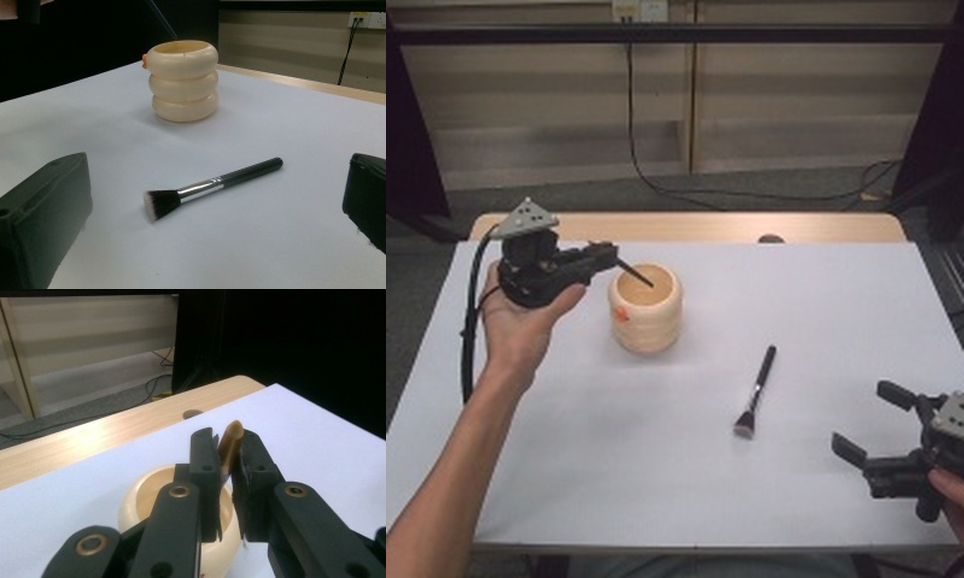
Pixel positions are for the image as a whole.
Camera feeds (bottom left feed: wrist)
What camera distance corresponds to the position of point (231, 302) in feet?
4.341

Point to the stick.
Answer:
(231, 437)

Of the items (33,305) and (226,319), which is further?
(226,319)

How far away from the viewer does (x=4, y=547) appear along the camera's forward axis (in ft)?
0.840

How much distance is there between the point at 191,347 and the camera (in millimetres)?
1451

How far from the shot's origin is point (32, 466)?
36.3 cm

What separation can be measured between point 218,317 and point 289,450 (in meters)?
1.133

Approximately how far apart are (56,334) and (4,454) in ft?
3.551

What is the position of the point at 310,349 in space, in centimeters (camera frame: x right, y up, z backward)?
(48.8, 34.8, -107.2)

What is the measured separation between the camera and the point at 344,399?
102.7cm

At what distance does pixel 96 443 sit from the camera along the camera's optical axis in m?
0.415

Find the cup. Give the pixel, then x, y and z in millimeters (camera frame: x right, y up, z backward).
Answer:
[144,500], at (-40, -54, -213)

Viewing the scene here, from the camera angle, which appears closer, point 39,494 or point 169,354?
point 39,494

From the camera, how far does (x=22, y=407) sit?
4.427 feet

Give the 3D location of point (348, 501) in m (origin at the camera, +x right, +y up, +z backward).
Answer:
(0.220, -0.097, -0.364)

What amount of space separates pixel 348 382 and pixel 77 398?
1433mm

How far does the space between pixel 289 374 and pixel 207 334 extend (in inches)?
19.79

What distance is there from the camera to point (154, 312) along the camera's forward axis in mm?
1570

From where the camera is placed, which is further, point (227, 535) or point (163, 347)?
point (163, 347)
